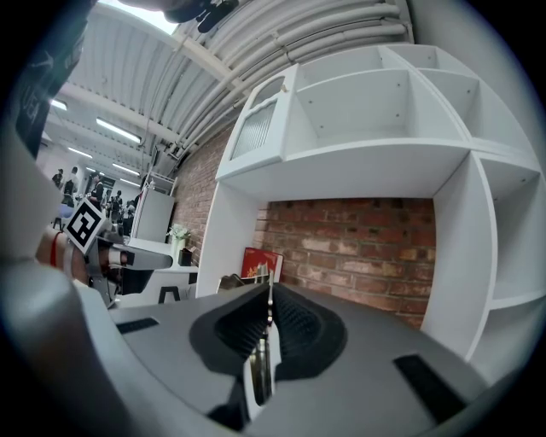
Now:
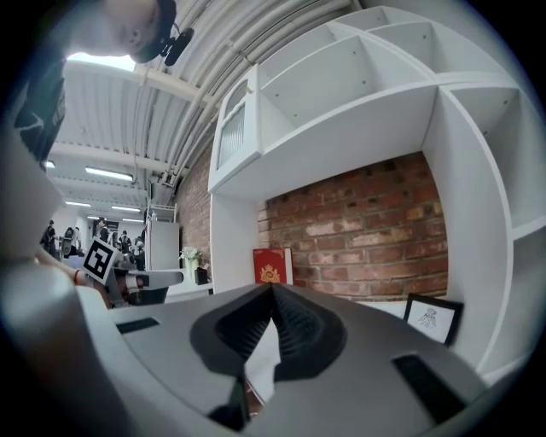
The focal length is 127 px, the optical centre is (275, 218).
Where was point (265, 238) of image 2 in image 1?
[259, 238]
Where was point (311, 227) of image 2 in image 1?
[308, 240]
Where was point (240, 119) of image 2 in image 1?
[267, 115]
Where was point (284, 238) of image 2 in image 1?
[278, 243]
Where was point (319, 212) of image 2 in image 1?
[319, 227]
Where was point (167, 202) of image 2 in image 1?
[168, 174]
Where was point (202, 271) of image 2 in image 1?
[188, 253]
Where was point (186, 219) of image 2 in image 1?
[183, 196]
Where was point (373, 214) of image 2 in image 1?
[370, 244]
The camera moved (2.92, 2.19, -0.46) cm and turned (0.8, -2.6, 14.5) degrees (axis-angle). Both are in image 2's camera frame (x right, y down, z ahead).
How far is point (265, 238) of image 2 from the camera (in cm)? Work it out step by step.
Match in image 1: (259, 238)
Lens distortion: small
Corrected for the turn = (259, 238) rotated by (-0.8, 2.6, -14.5) degrees = (270, 242)
Parallax in x = 270 − 265 = 5 px, too small to triangulate
Depth ≈ 68.6 cm
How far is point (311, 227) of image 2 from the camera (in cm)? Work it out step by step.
Match in image 1: (308, 240)
Lens distortion: small
Corrected for the turn = (308, 240) rotated by (-0.8, 2.6, -14.5) degrees = (319, 232)
Parallax in x = 319 − 311 = 8 px, too small to triangulate
Depth ≈ 52.3 cm
